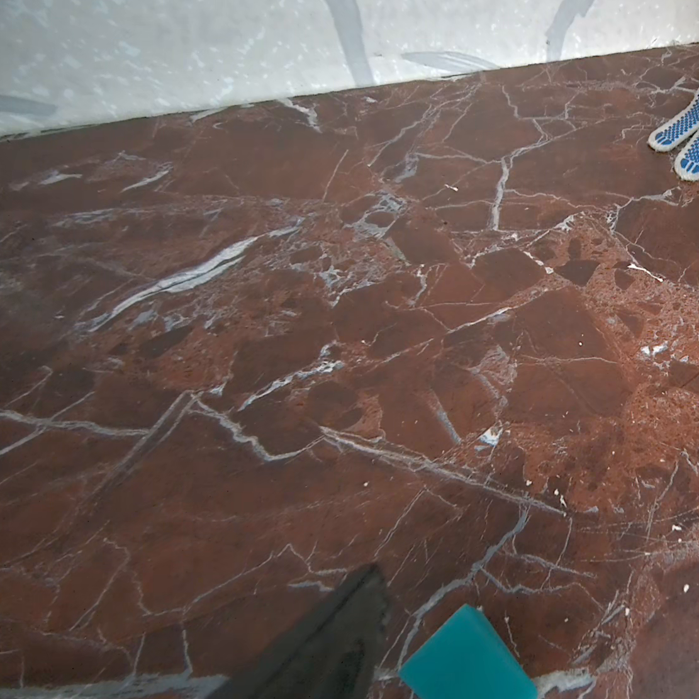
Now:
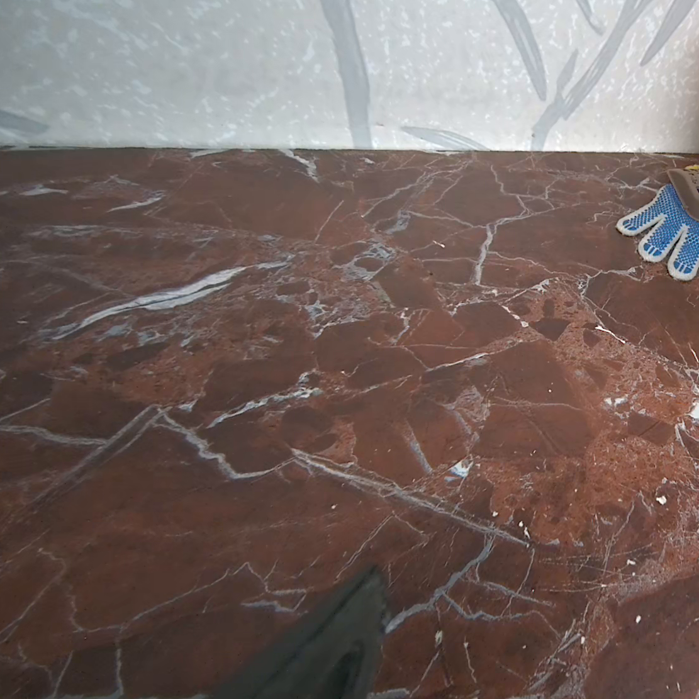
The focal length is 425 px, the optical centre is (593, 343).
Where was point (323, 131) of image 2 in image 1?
[321, 71]
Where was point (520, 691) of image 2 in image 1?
[564, 664]
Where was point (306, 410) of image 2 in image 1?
[331, 385]
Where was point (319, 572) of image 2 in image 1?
[357, 550]
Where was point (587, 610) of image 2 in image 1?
[630, 580]
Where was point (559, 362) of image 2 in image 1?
[589, 310]
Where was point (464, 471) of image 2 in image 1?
[494, 439]
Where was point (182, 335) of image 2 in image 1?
[204, 316]
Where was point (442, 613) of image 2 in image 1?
[481, 588]
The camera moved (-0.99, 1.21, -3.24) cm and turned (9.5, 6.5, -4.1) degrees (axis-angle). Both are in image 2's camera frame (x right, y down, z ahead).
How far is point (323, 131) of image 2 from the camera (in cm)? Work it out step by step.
Same point in image 1: (321, 71)
Lens distortion: small, but non-square pixels can throw off triangulation
Depth ≈ 45.2 cm
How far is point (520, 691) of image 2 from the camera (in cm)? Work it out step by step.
Same point in image 1: (564, 664)
Lens distortion: small, but non-square pixels can throw off triangulation
Depth ≈ 19.2 cm
